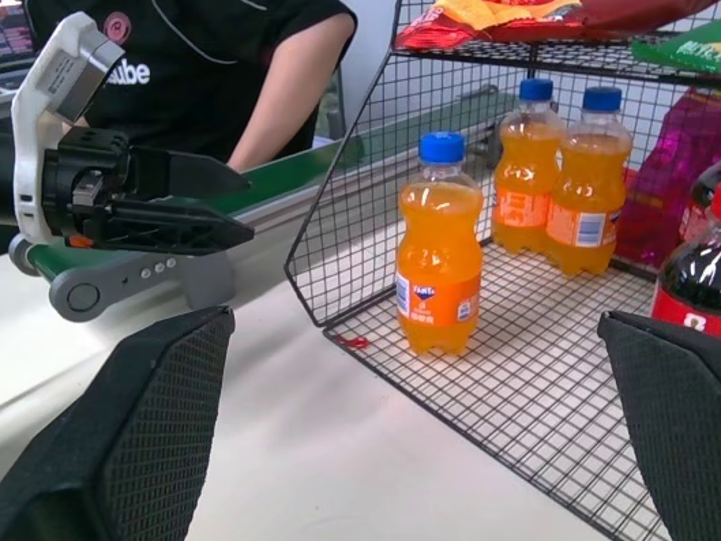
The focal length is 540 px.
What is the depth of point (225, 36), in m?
0.81
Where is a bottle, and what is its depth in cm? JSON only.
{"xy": [440, 203], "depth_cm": 34.9}
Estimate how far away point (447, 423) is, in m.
0.35
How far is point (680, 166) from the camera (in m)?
0.46
